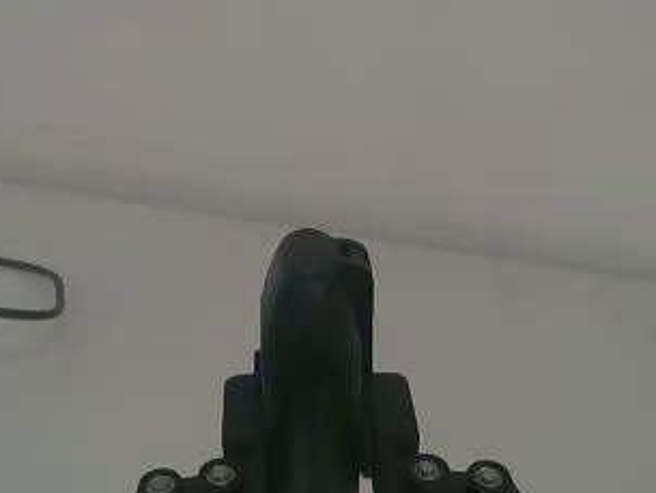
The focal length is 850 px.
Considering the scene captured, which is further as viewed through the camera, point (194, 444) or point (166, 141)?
point (166, 141)

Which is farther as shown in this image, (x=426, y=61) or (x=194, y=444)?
(x=426, y=61)

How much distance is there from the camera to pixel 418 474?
5.91 inches

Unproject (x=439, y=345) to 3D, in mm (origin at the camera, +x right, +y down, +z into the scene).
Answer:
(62, 55, 479)

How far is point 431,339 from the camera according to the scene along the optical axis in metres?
0.48

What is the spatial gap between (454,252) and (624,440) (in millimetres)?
201

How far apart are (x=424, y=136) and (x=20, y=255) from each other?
279mm

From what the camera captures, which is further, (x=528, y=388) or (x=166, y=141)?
(x=166, y=141)

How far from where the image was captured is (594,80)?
52.1 cm

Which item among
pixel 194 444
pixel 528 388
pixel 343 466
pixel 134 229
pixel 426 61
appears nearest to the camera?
pixel 343 466

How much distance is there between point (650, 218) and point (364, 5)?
227 millimetres

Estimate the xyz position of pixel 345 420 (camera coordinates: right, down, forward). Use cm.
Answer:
(0.3, 3.2, 15.7)

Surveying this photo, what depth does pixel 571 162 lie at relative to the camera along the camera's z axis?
54.8 cm

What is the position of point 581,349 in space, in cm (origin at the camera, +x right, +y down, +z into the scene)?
(14.0, 5.7, 48.0)

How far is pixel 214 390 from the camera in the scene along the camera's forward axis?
0.43 metres

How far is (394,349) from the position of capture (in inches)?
18.59

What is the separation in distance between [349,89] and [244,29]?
8.2cm

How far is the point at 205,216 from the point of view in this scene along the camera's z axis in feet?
2.04

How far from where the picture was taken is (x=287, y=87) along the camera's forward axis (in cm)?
57.8

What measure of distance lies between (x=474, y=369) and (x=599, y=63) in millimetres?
203

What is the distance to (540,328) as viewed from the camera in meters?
0.50

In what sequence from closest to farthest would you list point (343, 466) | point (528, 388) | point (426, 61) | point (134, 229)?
1. point (343, 466)
2. point (528, 388)
3. point (426, 61)
4. point (134, 229)

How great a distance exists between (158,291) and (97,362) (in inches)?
3.18
